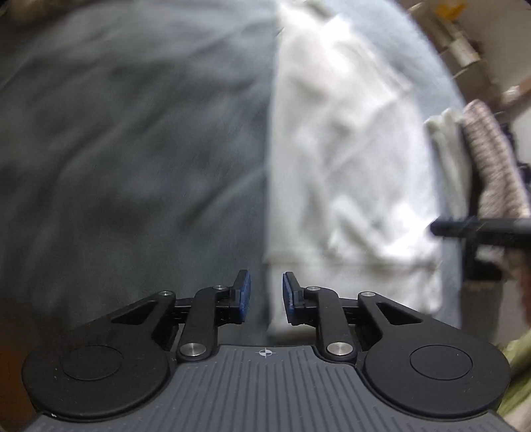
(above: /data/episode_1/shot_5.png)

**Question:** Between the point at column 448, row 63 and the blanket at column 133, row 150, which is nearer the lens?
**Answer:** The blanket at column 133, row 150

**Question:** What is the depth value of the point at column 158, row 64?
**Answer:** 8.5 inches

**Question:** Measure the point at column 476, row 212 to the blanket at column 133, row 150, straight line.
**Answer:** 19.4 inches

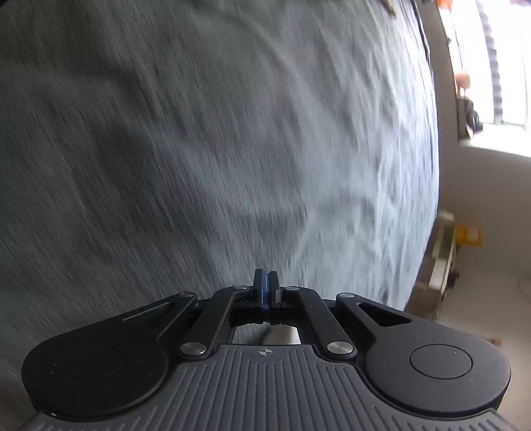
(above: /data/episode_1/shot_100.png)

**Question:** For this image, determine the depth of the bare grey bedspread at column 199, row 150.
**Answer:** 5.2 inches

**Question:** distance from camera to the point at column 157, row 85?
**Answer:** 4.2 inches

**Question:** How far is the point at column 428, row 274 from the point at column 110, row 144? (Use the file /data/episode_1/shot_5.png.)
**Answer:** 15.6 inches

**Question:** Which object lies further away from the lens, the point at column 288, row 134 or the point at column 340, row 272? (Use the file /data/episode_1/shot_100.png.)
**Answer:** The point at column 340, row 272

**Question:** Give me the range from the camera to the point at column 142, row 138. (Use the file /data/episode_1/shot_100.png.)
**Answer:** 4.2 inches

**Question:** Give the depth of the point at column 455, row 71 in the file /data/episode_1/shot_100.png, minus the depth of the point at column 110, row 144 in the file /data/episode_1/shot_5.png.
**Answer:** 39.7 inches

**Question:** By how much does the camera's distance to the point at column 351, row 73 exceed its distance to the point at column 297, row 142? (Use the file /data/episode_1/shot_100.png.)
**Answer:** 2.3 inches

